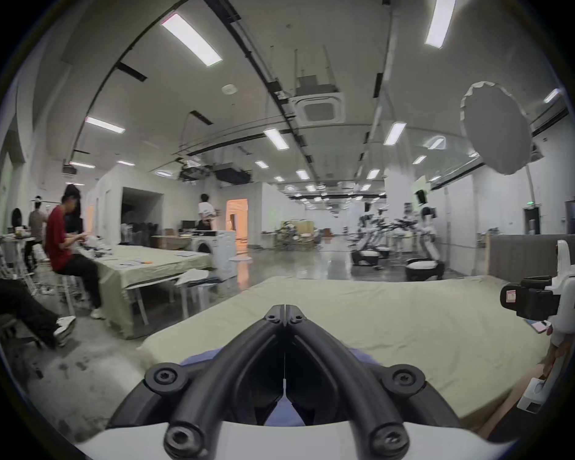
[request] I'd like the distance from the camera to pixel (x=322, y=194). Measure in cm. A rough figure will do. Spell it out.
[reply] nine hundred centimetres
[request] Estimate depth: pixel (x=408, y=215). Measure in cm. A rough figure will do. Spell it out.
[reply] five hundred thirty-five centimetres
[request] is pixel (x=379, y=276) further away than 700 centimetres from cam
True or false?
[reply] false
[request] Tell me the distance from the camera to pixel (x=158, y=181). Measure in cm. A rough figure will do. Spell it out.
[reply] five hundred fifty-eight centimetres
[request] what is distance of pixel (x=350, y=122) to the camera
Measure in cm. A rough figure will do. Spell it out.
[reply] five hundred eighty-nine centimetres
